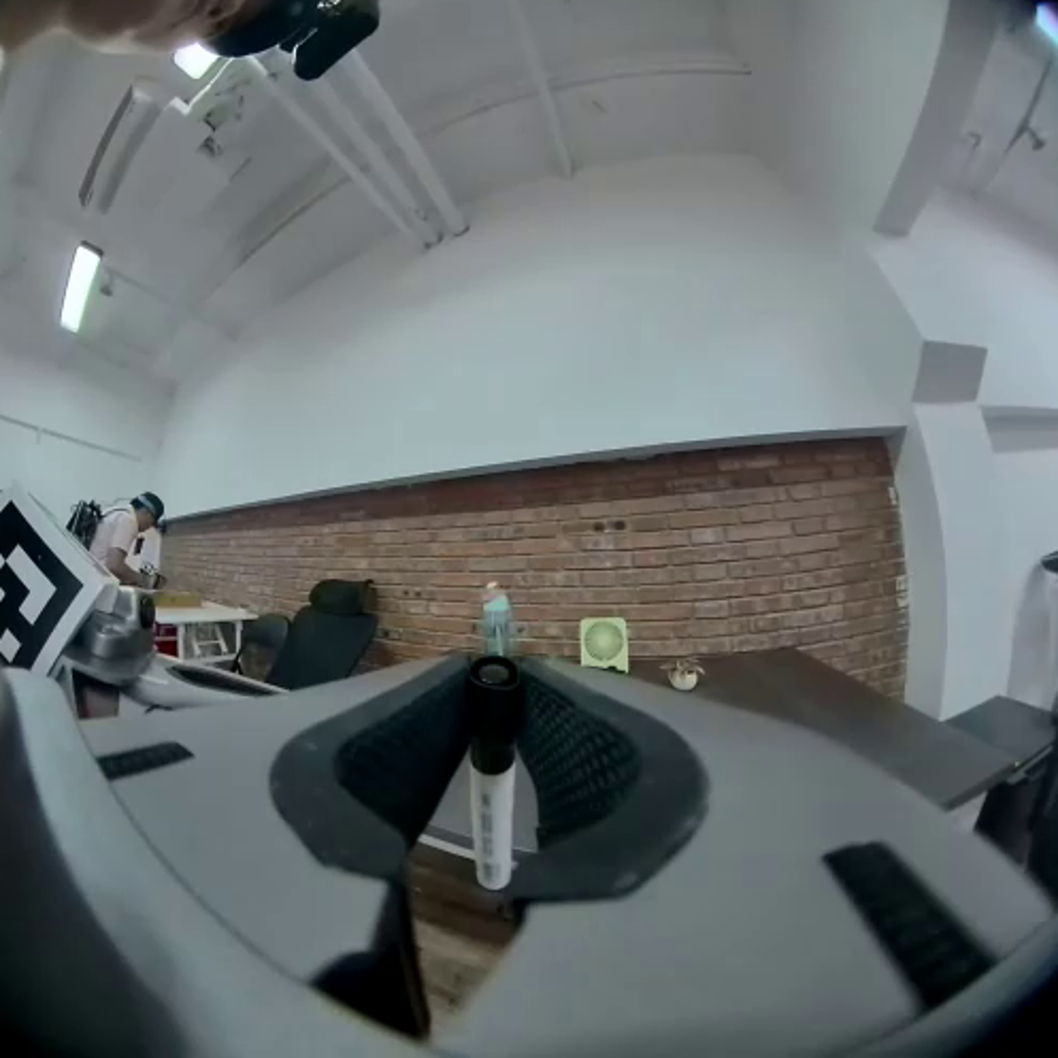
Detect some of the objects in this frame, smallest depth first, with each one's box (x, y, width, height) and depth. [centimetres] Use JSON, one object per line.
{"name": "small potted plant", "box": [664, 658, 41, 34], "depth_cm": 65.5}
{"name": "green square fan", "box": [579, 617, 51, 56], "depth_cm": 87.1}
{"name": "blue plastic bottle", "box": [481, 581, 34, 75], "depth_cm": 93.7}
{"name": "black office chair", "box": [268, 579, 109, 111], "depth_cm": 115.8}
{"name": "black office chair", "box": [230, 613, 62, 68], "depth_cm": 153.9}

